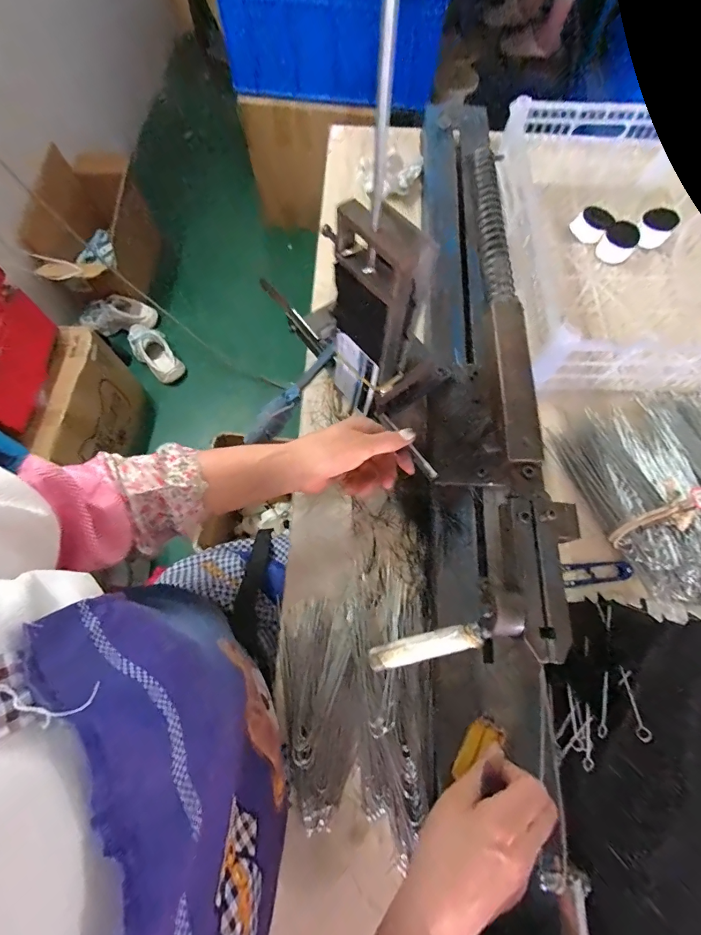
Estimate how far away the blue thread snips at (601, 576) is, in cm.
44.5
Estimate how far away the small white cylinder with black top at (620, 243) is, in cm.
58.2
